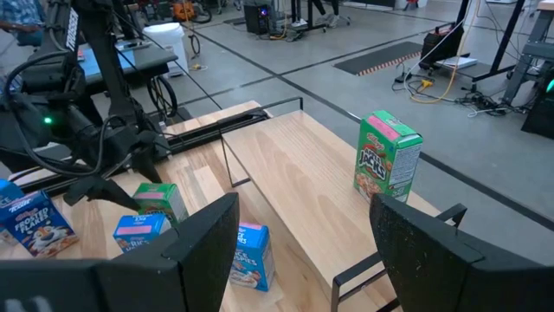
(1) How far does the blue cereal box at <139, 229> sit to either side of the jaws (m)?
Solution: Looks like 0.232 metres to the left.
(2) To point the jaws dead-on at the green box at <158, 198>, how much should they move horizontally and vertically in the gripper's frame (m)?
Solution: Move 0.226 metres to the left and 0.185 metres down.
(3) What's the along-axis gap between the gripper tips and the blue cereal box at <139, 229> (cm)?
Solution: It's 27.4 centimetres.
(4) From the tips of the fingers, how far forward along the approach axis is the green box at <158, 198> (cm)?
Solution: 33.8 centimetres along the approach axis.
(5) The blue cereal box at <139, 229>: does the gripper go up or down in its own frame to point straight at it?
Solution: Go down.
